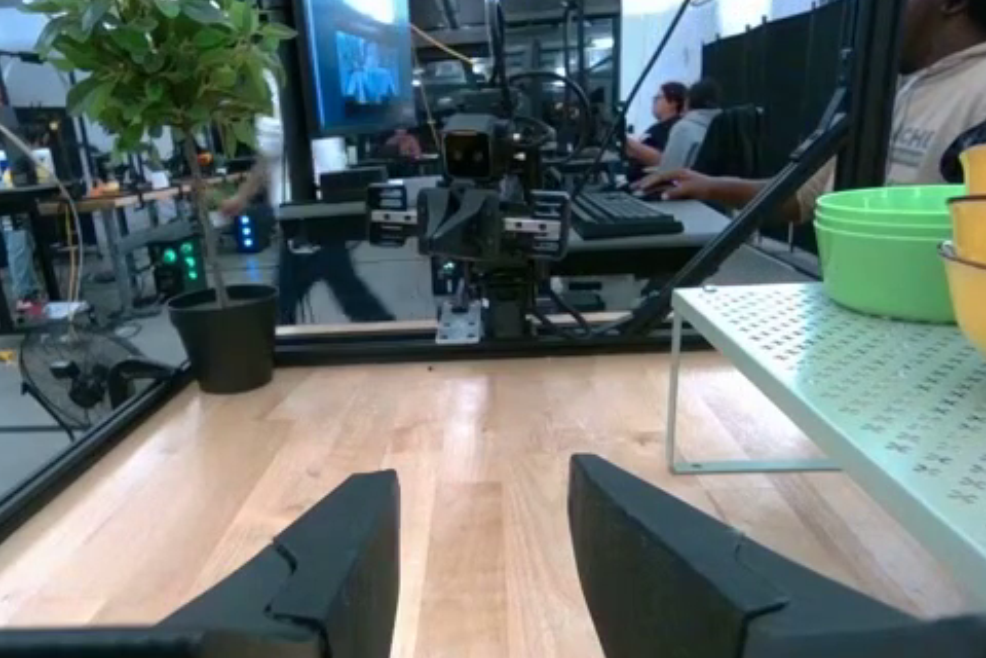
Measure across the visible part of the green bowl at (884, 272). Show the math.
True size ≈ 4.4 cm
Edges: (878, 316), (890, 237)
Size in pixels = √((890 - 878)² + (316 - 237)²) = 80 px
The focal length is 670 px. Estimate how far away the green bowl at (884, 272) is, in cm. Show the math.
Depth = focal length × true size / size in pixels = 670 × 4.4 / 80 = 36.9 cm
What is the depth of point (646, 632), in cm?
7.8
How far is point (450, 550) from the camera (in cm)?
41.8
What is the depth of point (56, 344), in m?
2.649
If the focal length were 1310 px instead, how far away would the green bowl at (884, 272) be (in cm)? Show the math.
Depth = focal length × true size / size in pixels = 1310 × 4.4 / 80 = 72.1 cm
